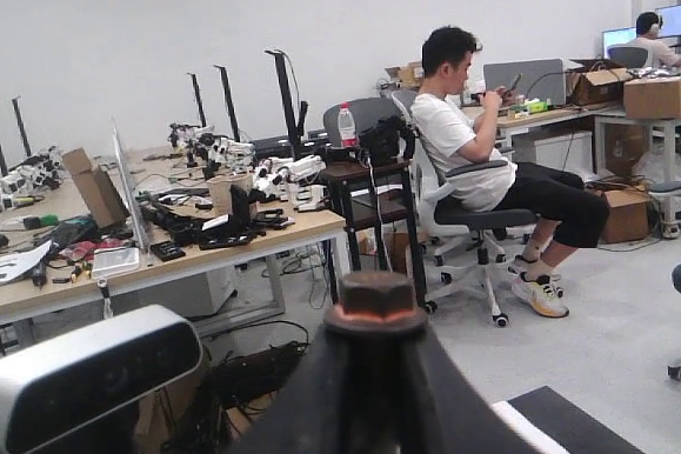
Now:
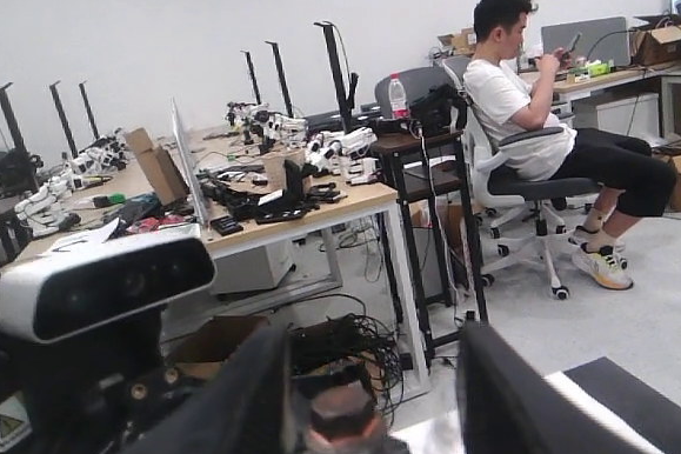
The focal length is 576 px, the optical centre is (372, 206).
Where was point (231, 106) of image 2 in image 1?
[174, 127]
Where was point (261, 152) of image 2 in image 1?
[205, 175]
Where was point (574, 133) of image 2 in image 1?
[515, 167]
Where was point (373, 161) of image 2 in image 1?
[321, 188]
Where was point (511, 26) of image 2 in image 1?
[457, 63]
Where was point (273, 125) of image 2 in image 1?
[218, 148]
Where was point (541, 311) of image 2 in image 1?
[482, 337]
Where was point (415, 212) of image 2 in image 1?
[362, 239]
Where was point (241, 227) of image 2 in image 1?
[183, 253]
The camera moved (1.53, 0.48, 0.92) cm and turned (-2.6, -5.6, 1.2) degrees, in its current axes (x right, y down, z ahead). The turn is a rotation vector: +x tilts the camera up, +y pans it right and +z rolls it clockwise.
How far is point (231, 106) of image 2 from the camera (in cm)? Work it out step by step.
Match in image 1: (174, 127)
Lens distortion: small
Corrected for the turn = (174, 127) rotated by (2.6, 5.6, -1.2) degrees = (232, 106)
Disparity in x = 232 − 231 = 1 px, too small to triangulate
Depth by eye ≈ 399.5 cm
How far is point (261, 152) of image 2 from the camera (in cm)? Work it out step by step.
Match in image 1: (205, 175)
Lens distortion: small
Corrected for the turn = (205, 175) rotated by (2.6, 5.6, -1.2) degrees = (263, 153)
Disparity in x = 263 − 261 = 2 px, too small to triangulate
Depth by eye ≈ 285.8 cm
